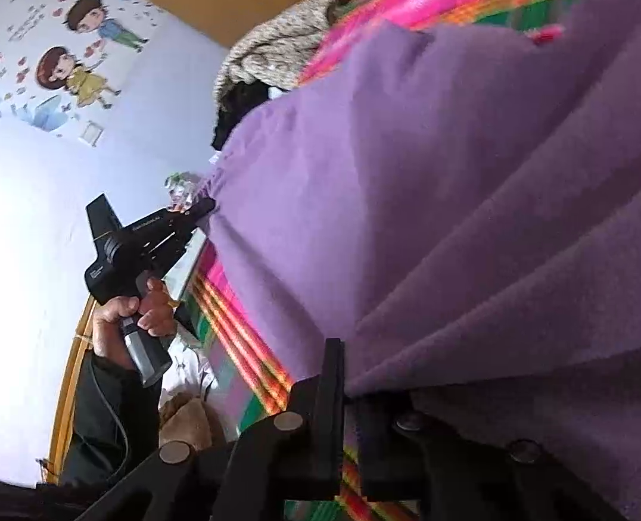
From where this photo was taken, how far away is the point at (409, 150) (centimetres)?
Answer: 15.8 cm.
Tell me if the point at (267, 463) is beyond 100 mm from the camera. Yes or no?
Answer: No.
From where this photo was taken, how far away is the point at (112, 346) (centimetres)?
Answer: 36.2 cm.
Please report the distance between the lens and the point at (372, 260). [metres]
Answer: 0.154 m.
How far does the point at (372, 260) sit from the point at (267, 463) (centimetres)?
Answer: 10.3 cm.
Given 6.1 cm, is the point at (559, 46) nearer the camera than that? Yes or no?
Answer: No.
